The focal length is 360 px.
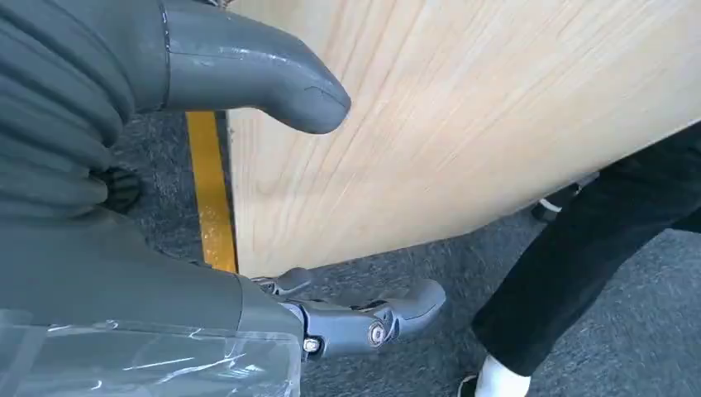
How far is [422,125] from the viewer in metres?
0.268

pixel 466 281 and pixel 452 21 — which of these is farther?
pixel 466 281

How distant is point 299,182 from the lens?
0.305 m

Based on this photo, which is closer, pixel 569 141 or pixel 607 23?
pixel 607 23

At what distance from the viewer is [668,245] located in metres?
1.208

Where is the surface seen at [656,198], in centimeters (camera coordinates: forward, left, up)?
(50.2, -43.4, 0.4)

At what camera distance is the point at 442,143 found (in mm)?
312

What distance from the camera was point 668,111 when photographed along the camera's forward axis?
0.398 m

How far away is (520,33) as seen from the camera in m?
0.193

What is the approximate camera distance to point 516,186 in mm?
557

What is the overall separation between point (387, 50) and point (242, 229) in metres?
0.265

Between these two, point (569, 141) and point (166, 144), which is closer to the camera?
point (569, 141)

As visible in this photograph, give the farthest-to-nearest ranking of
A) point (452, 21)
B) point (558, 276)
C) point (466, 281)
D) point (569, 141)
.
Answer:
1. point (466, 281)
2. point (558, 276)
3. point (569, 141)
4. point (452, 21)

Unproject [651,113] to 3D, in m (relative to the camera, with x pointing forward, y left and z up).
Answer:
(0.391, -0.332, 0.096)

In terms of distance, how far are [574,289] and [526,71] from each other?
480mm

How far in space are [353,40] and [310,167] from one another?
132 millimetres

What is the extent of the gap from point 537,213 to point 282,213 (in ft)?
2.889

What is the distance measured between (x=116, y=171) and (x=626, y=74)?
2.554 feet

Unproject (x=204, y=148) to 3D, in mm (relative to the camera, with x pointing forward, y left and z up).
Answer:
(770, 316, 113)

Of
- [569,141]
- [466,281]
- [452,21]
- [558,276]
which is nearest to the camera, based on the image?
[452,21]

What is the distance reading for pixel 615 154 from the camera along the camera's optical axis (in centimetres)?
52.3

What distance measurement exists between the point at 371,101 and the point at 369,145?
62 mm

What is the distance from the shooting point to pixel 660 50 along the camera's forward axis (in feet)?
0.846
